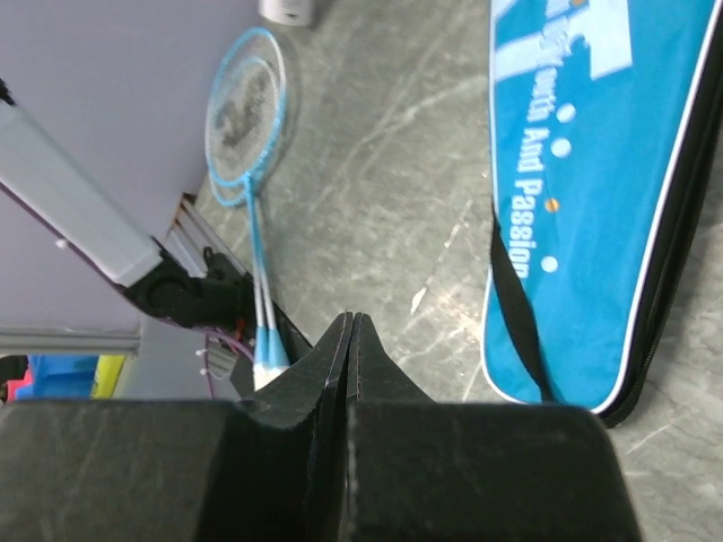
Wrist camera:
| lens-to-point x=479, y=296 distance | 352 millimetres |
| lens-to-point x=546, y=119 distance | 305 millimetres |
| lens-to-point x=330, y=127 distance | 521 millimetres |
